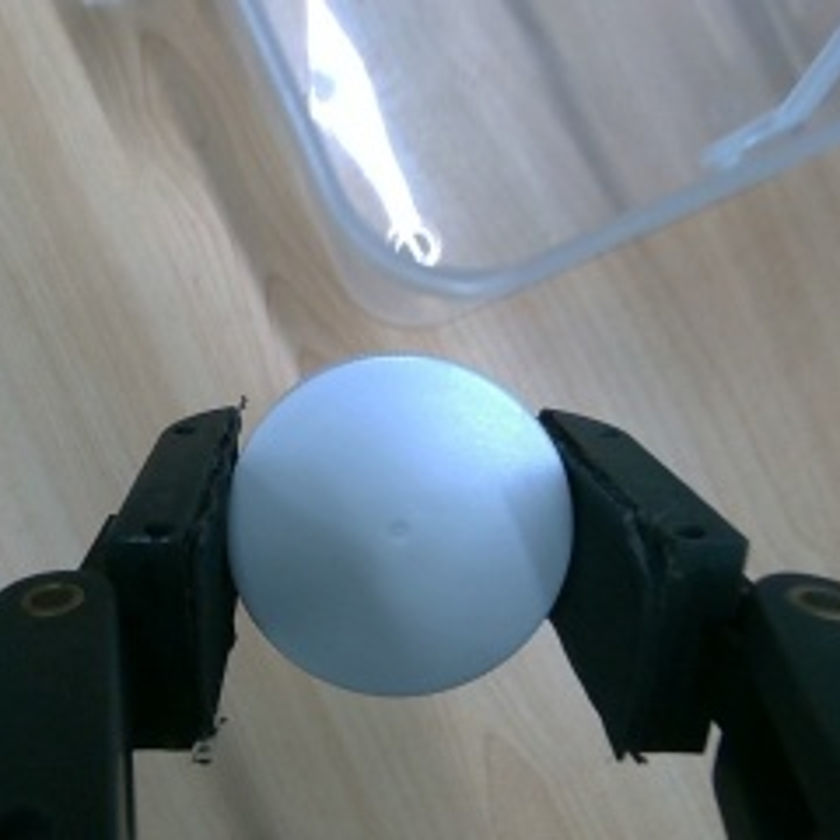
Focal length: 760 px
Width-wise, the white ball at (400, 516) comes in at 1.5 inches.
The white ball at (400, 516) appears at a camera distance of 3.2 inches.
